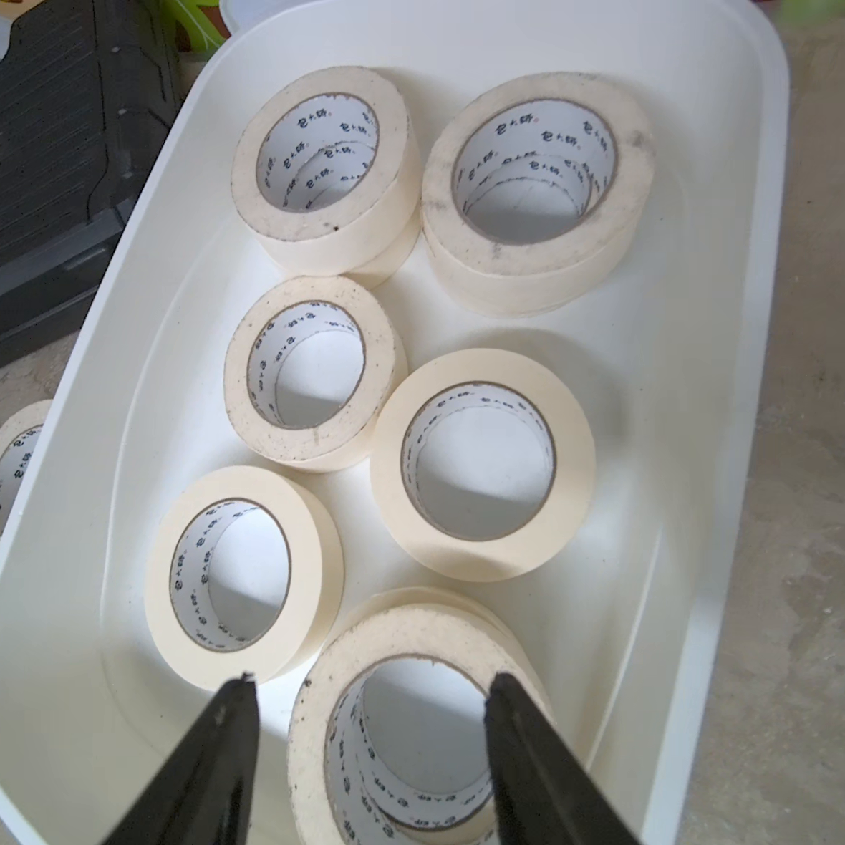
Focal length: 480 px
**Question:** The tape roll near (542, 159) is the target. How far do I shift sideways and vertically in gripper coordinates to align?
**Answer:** right: 11.0cm and up: 9.4cm

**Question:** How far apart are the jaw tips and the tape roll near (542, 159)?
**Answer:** 31.9cm

